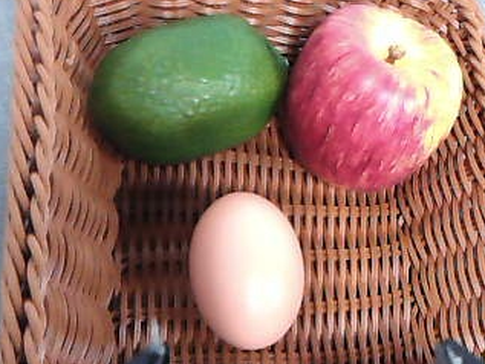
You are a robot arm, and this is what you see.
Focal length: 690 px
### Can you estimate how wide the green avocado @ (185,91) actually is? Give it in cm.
Something like 5.3 centimetres.

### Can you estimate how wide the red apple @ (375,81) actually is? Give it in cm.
Something like 6.7 centimetres.

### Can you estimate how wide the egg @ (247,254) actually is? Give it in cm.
Something like 4.2 centimetres.

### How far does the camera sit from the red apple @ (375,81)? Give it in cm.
It's roughly 26.3 centimetres from the lens.

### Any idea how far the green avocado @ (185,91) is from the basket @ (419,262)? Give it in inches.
Estimated: 5.1 inches.

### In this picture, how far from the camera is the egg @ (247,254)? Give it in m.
Approximately 0.253 metres.

